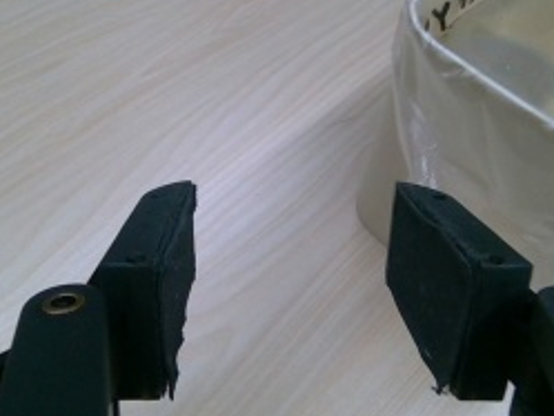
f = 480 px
pixel (x=325, y=303) observed depth (mm) ... 278
pixel (x=96, y=343) observed depth (mm) ... 61
pixel of the tub wall ... (x=548, y=199)
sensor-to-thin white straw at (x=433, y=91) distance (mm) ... Not visible
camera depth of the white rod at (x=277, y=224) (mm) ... No white rod in view
